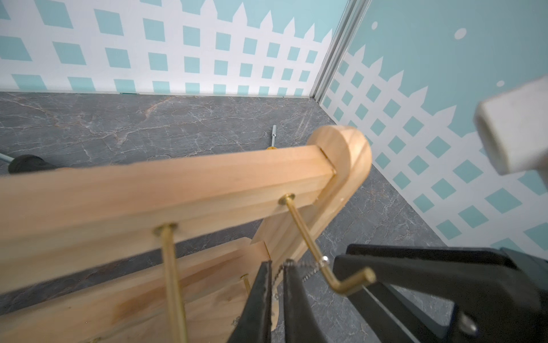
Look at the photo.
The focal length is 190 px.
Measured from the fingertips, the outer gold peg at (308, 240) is 0.044 m away.
